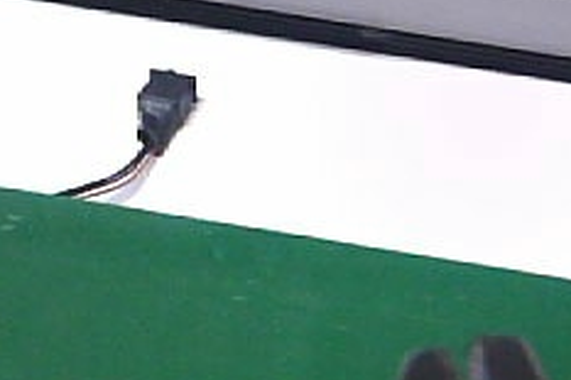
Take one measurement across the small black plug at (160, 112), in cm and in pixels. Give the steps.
True size ~ 3.7 cm
Opposite edges: (142, 149), (180, 74)
Size in pixels = sqrt((180 - 142)**2 + (149 - 74)**2) = 84 px
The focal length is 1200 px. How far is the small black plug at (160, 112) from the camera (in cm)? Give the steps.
Depth = focal length * true size / size in pixels = 1200 * 3.7 / 84 = 52.9 cm
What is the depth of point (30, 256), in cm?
37.3
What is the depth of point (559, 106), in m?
0.541
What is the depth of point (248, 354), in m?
0.351
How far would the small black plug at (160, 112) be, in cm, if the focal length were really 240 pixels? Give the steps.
Depth = focal length * true size / size in pixels = 240 * 3.7 / 84 = 10.6 cm
